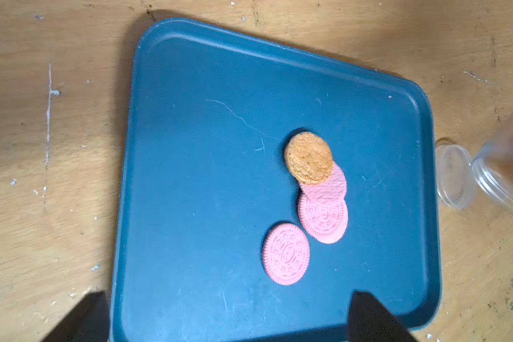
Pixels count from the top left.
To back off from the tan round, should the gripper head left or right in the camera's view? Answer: Left
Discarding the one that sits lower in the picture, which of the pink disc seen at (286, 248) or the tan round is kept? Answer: The tan round
